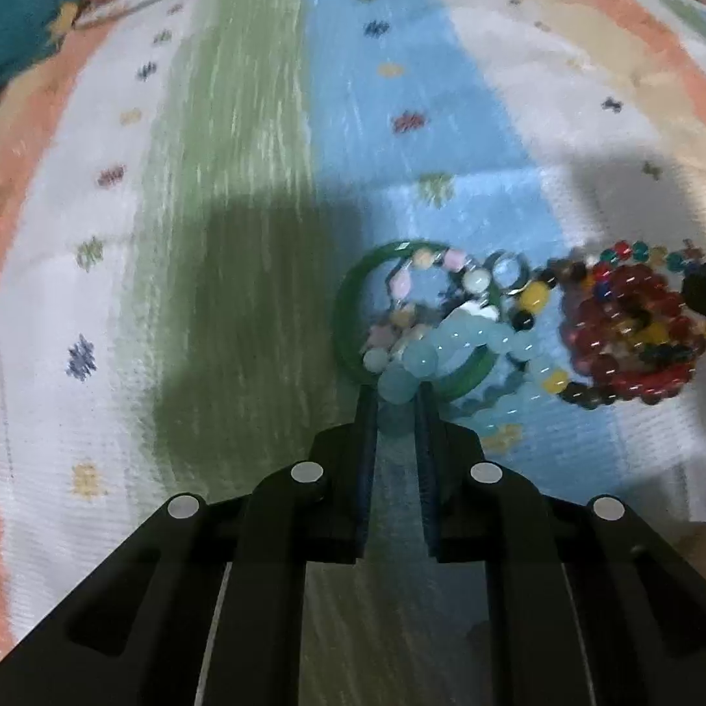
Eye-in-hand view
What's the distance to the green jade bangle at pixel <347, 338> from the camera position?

approx. 6.4 inches

